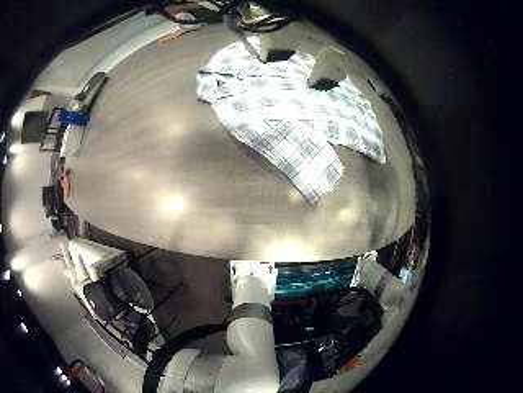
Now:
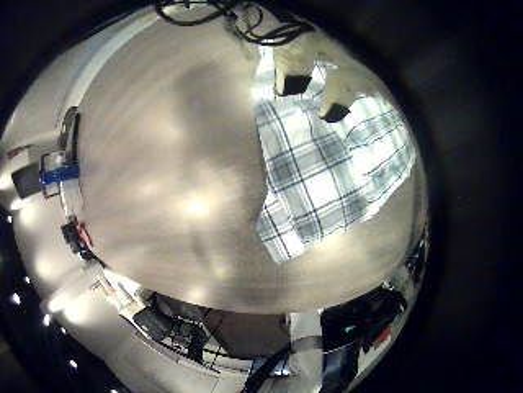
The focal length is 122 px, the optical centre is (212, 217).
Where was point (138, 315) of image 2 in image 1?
[88, 286]
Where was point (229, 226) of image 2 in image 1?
[185, 150]
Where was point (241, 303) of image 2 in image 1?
[181, 236]
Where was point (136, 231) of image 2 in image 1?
[117, 163]
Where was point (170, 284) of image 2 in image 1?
[125, 217]
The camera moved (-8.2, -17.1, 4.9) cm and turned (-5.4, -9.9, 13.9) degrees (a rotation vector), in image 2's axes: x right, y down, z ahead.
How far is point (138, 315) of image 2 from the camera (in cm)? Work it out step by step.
Match in image 1: (88, 286)
Lens distortion: too large to triangulate
Depth by eye ≈ 86.0 cm
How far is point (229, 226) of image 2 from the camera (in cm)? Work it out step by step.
Match in image 1: (185, 150)
Lens distortion: too large to triangulate
Depth by eye ≈ 19.2 cm
